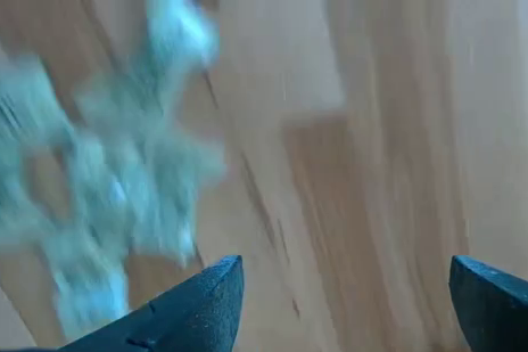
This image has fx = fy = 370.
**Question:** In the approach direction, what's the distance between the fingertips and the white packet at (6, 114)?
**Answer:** 58 mm.

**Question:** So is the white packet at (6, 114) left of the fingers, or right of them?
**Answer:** Left.

